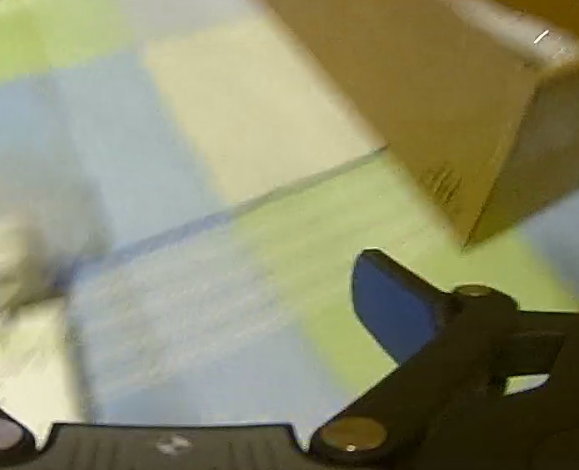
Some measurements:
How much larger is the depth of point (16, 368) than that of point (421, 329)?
14.5 cm
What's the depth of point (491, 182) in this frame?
30.8 cm
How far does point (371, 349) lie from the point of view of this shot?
31.0 cm
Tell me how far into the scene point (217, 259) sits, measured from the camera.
33.4 cm
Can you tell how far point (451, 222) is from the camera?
35.5 cm
